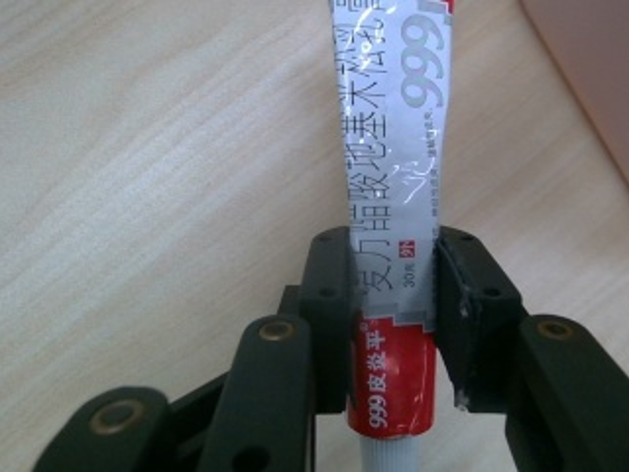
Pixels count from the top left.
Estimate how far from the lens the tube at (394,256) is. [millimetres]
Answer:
roughly 93 mm
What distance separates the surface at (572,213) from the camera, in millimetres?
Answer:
roughly 152 mm
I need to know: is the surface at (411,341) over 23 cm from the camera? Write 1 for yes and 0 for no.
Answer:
0
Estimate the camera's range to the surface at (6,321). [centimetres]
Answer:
roughly 13.4 cm
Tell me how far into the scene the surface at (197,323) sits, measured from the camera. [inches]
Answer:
roughly 5.5 in
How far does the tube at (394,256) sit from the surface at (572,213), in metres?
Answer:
roughly 0.099 m
